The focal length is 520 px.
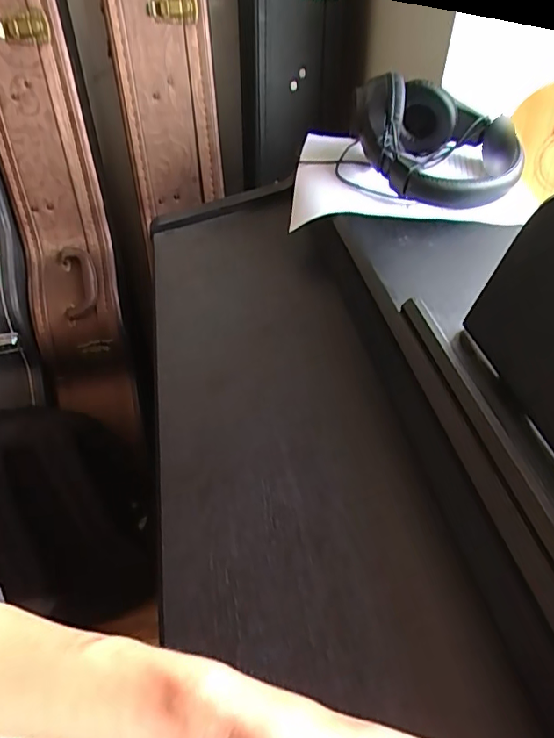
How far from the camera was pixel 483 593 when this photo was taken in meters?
0.296

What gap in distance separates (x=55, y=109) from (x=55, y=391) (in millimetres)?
502

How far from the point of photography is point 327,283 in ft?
1.699

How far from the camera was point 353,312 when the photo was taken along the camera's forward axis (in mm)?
472

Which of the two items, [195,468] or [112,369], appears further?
[112,369]

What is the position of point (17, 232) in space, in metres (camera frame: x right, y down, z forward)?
(-0.478, -0.252, 0.954)

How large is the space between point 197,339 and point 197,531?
9.58 inches

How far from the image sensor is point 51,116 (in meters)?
0.910

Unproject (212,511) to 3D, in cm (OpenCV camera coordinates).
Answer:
(-4.7, 10.5, 38.4)

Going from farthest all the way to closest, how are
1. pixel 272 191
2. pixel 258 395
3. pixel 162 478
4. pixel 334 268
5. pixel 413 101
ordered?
pixel 272 191
pixel 413 101
pixel 334 268
pixel 258 395
pixel 162 478

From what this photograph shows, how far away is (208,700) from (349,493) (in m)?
0.186

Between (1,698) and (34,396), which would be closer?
(1,698)

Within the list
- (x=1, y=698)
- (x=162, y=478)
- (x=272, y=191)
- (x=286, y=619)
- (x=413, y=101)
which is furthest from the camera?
(x=272, y=191)

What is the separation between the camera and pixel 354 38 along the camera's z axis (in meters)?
0.933

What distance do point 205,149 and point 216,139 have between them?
3.2 cm

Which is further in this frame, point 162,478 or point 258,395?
point 258,395

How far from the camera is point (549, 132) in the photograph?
0.621 metres

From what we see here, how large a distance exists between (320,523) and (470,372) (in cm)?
14.9

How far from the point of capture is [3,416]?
89.9 cm

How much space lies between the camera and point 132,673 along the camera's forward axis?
235 millimetres

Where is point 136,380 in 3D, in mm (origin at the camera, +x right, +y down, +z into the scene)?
(-266, 22, 981)

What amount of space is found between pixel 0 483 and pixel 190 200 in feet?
2.061

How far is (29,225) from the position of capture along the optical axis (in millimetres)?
951
